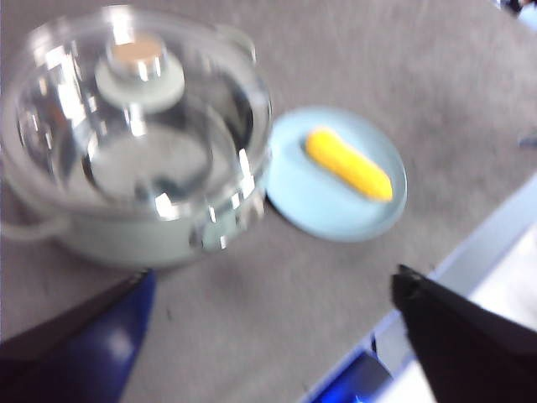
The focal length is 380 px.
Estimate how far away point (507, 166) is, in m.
0.58
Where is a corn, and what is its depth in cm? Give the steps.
Pixel: (348, 164)
Opposite edges: (308, 134), (391, 198)
Span in pixels = √((391 - 308)² + (198 - 134)²) = 105 px
Actual span ≈ 13.4 cm
Distance = focal length · actual span / span in pixels = 380 · 13.4 / 105 = 48.5 cm
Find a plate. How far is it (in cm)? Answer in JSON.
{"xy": [294, 193], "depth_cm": 47.9}
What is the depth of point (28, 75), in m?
0.34
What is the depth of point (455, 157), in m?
0.57
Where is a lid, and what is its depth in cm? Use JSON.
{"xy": [138, 138], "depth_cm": 44.7}
